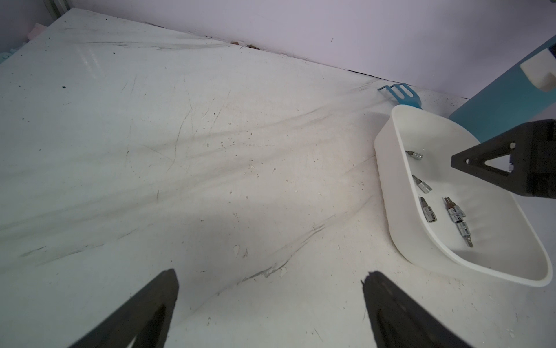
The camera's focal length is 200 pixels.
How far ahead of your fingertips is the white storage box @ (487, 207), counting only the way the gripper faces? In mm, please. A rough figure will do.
170

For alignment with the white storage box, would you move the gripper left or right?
right

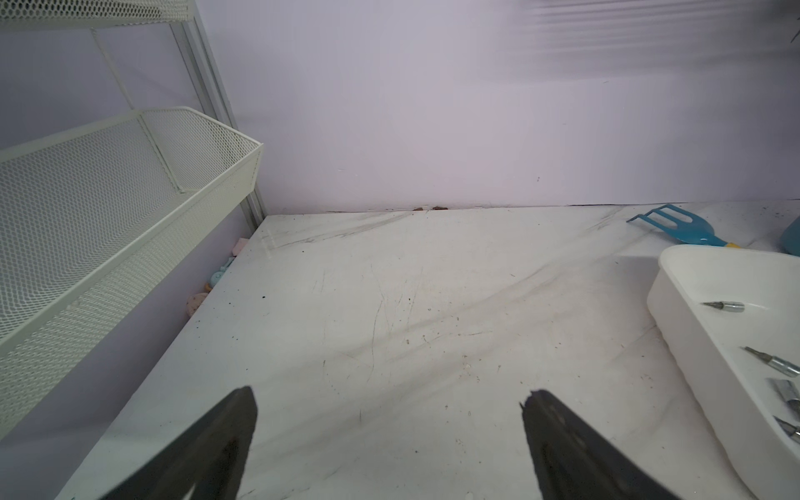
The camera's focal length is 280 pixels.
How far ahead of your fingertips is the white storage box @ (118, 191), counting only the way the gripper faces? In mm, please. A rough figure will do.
231

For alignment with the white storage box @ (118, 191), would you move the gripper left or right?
left

